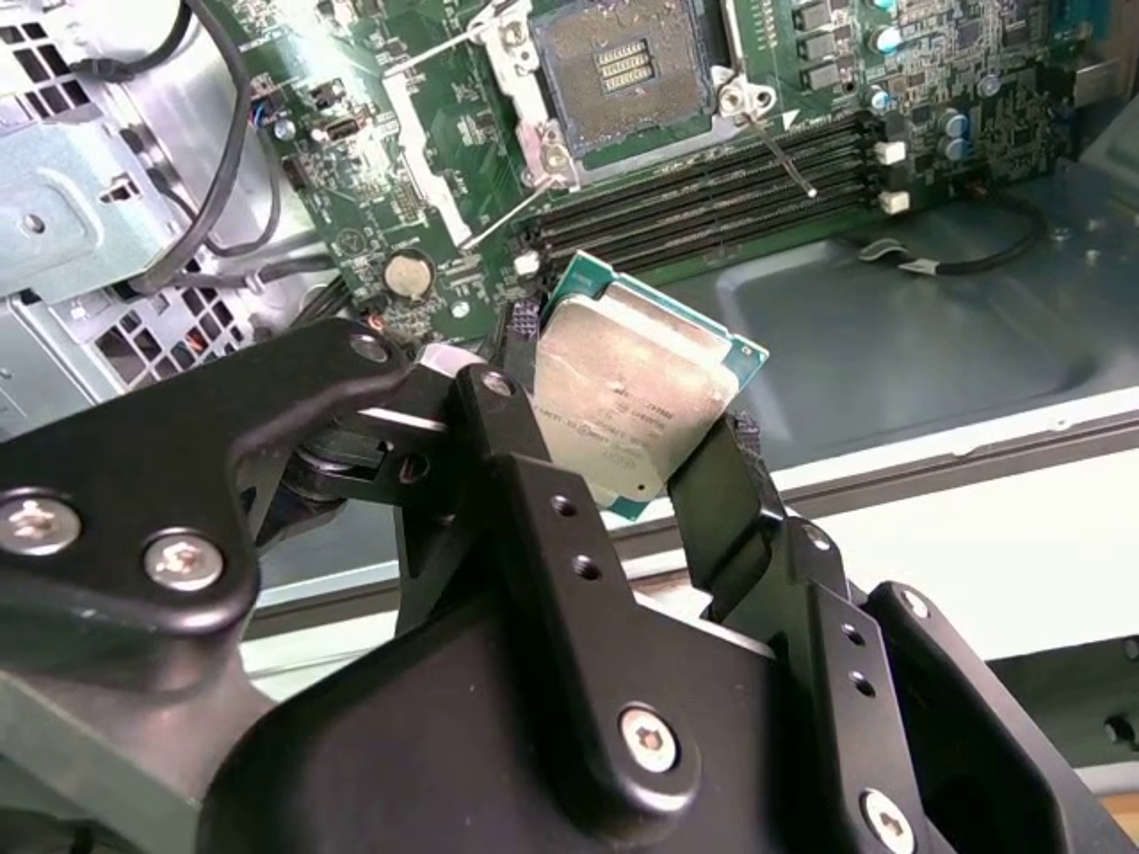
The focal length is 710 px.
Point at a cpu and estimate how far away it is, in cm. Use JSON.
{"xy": [632, 401], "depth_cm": 15.2}
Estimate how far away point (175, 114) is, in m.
0.288
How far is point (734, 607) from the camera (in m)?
0.119
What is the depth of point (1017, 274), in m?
0.240
